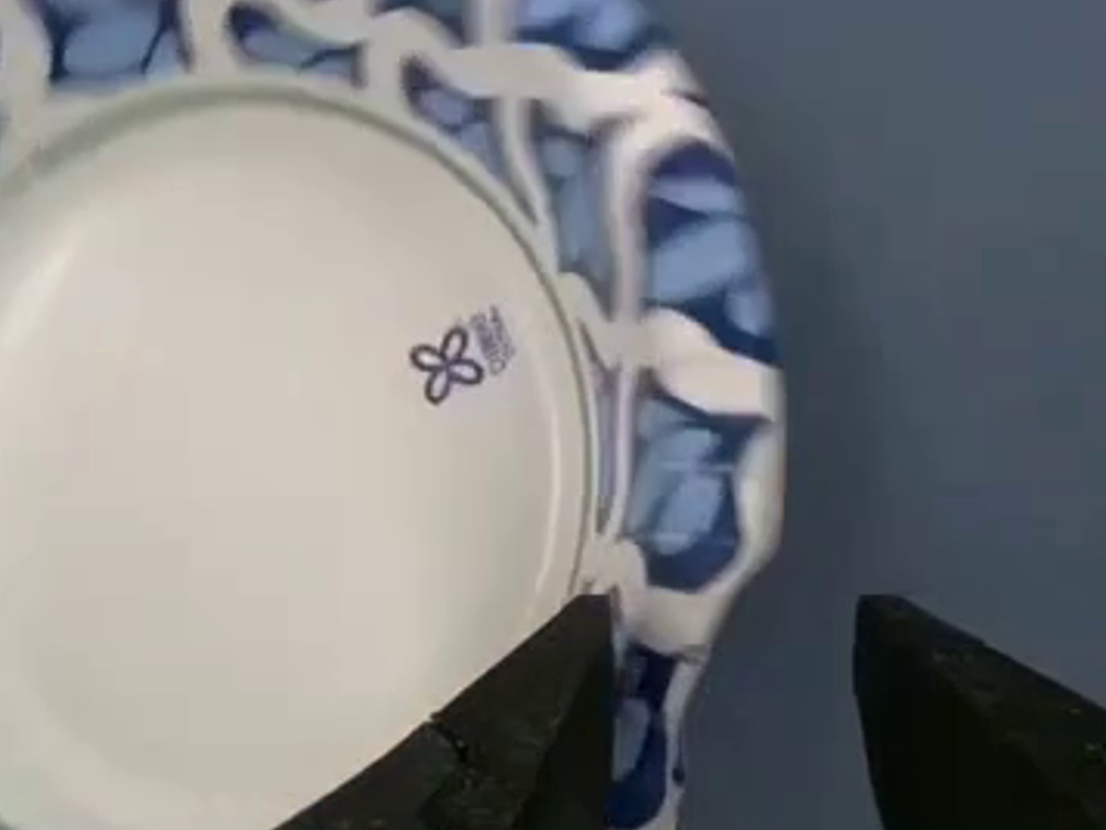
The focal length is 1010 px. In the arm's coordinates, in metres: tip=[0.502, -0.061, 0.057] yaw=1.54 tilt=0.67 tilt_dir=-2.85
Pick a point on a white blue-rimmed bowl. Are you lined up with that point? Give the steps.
White blue-rimmed bowl: pixel (212, 363)
Going straight down, the gripper lands at: (736, 643)
Gap right in the picture ≈ -0.086 m
Gap up in the picture ≈ 0.048 m
Picture right, in the arm's axes = (cos(yaw), sin(yaw)) = (cos(1.54), sin(1.54)) = (0.031, 1.000)
Picture up, in the arm's axes = (-sin(yaw), cos(yaw)) = (-1.000, 0.031)
Move = gap right * picture right + gap up * picture up = -0.086 * (0.031, 1.000) + 0.048 * (-1.000, 0.031) = (-0.051, -0.085) m
Goal = tip + move = (0.502, -0.061) + (-0.051, -0.085) = (0.451, -0.146) m
Distance to move = sqrt((-0.051)^2 + (-0.085)^2) = 0.099 m
Lined up (within 0.02 m)? 0.099 >= 0.02, so no
